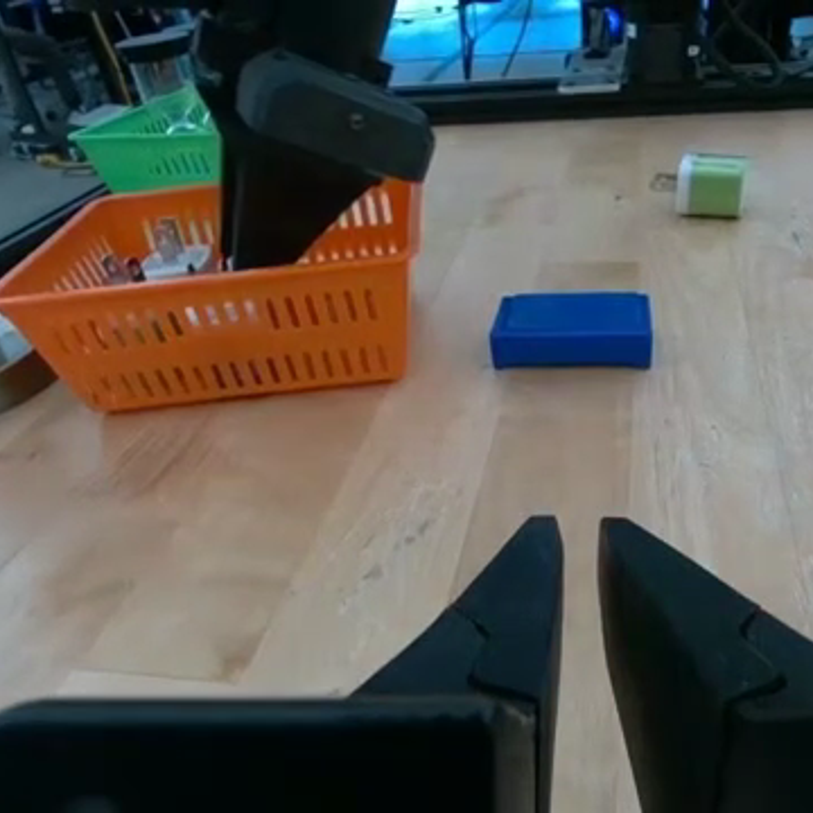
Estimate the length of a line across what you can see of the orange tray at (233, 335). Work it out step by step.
Actual size ≈ 13.6 cm
Edges: (4, 315), (406, 271)
Size in pixels = √((406 - 4)² + (315 - 271)²) = 404 px
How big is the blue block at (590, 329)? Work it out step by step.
Actual size ≈ 6.0 cm
Edges: (493, 329), (651, 329)
Size in pixels = 651 - 493 = 158 px
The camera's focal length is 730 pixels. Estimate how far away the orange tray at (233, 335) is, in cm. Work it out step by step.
Distance from the camera = focal length · actual size / size in pixels = 730 · 13.6 / 404 = 24.6 cm
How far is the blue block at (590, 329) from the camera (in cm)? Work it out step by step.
Distance from the camera = focal length · actual size / size in pixels = 730 · 6.0 / 158 = 27.7 cm
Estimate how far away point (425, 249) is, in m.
0.40
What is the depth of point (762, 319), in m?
0.30
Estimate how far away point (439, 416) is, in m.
0.27
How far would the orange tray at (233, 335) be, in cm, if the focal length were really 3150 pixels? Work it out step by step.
Distance from the camera = focal length · actual size / size in pixels = 3150 · 13.6 / 404 = 106.0 cm
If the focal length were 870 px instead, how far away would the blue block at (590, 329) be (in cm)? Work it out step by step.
Distance from the camera = focal length · actual size / size in pixels = 870 · 6.0 / 158 = 33.0 cm
